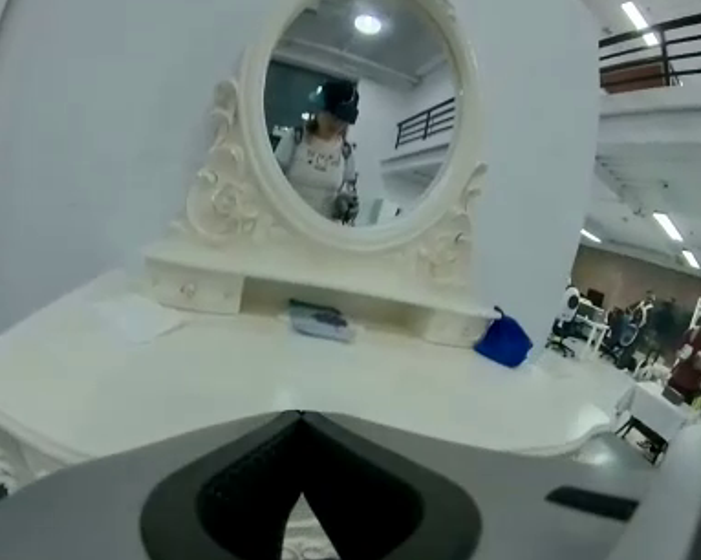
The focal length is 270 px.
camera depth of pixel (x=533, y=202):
75 centimeters.
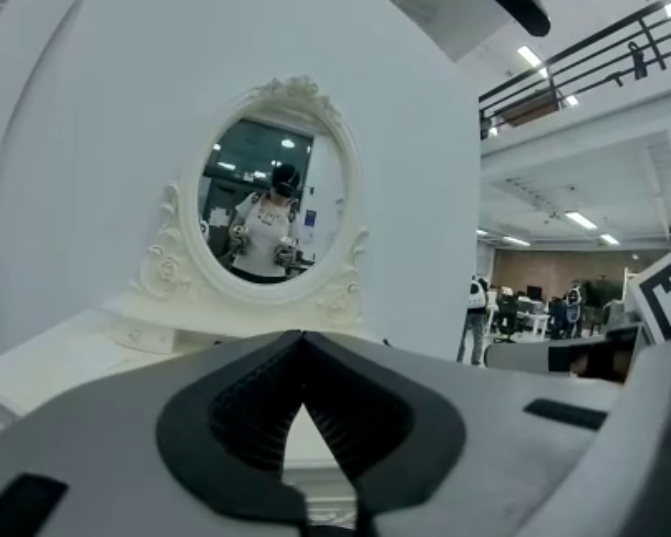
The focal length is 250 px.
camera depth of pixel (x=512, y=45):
328 centimeters.
